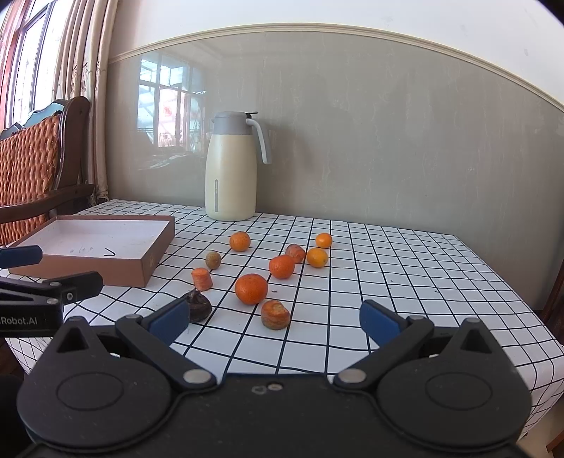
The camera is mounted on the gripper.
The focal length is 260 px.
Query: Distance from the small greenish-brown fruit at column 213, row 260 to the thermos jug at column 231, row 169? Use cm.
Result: 27.8 centimeters
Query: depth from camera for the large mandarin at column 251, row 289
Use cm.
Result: 32.3 centimeters
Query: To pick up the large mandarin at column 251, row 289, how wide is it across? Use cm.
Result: 4.3 centimeters
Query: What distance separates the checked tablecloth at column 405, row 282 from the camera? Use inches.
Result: 15.8 inches
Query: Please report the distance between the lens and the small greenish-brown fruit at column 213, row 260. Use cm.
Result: 41.2 centimeters
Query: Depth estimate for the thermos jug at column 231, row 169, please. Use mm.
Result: 606 millimeters
